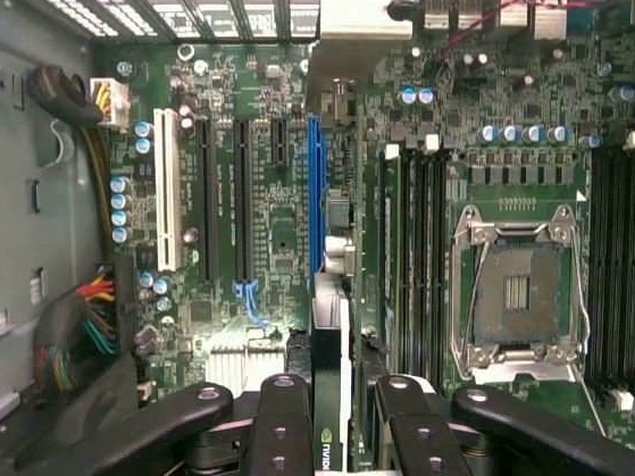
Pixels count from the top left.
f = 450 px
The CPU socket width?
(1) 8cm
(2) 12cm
1
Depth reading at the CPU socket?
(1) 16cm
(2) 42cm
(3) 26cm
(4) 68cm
3
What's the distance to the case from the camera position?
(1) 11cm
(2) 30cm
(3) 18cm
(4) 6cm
3
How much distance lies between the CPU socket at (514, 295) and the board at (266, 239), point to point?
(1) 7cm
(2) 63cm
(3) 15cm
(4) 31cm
3
